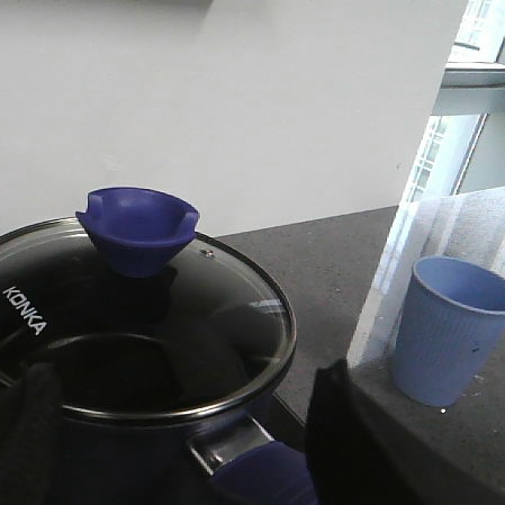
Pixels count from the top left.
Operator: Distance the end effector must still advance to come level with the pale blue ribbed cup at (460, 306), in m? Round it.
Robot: 0.28 meters.
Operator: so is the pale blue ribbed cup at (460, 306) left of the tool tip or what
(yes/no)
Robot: No.
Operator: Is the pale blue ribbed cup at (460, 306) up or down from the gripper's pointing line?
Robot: Down.
